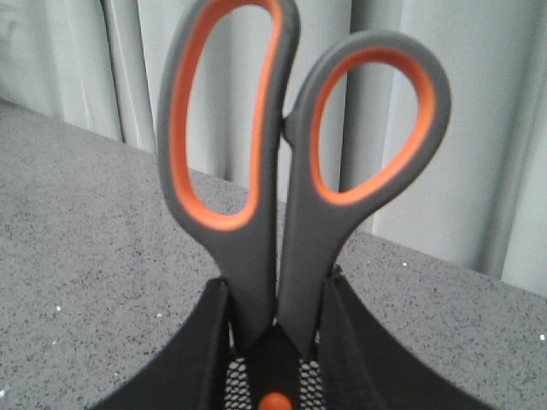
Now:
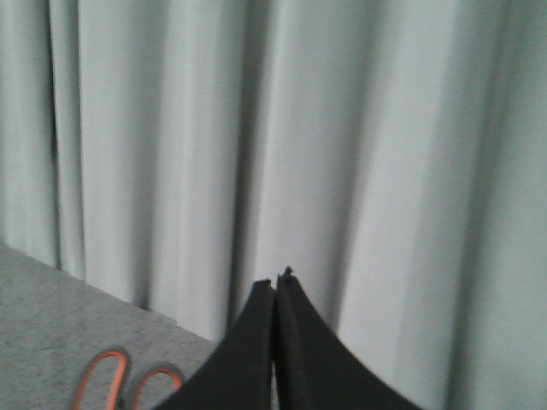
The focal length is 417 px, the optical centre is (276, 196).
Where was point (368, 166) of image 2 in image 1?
out of view
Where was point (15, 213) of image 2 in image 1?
[69, 82]
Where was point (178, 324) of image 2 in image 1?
hidden
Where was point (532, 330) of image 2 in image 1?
out of view
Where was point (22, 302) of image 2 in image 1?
[85, 172]
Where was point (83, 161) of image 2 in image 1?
out of view
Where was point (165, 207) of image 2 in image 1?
[248, 46]
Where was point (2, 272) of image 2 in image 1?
[60, 144]
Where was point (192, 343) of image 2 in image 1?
hidden
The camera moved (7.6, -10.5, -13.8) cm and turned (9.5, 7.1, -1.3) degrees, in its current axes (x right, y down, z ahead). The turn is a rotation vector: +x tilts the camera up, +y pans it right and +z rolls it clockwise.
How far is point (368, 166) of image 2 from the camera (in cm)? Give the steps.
In image 1: out of view, so can't triangulate
Depth by eye ≈ 43.7 cm
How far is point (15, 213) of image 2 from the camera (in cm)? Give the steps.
In image 1: (69, 82)
Lens distortion: small
With the camera's turn undone = (69, 82) rotated by (-9.5, -7.1, 1.3) degrees = (10, 143)
Shift in y = 143 − 213 = -70 px
Pixels from centre = 143 − 196 = -53 px
Depth = (focal length × move down − pixels from centre × move ahead) / shift = (417 × (-10.5) − (-53) × (-13.8)) / (-70) = (-4378.5 − 731.4) / (-70) = -5109.9 / (-70) = 73.0 cm
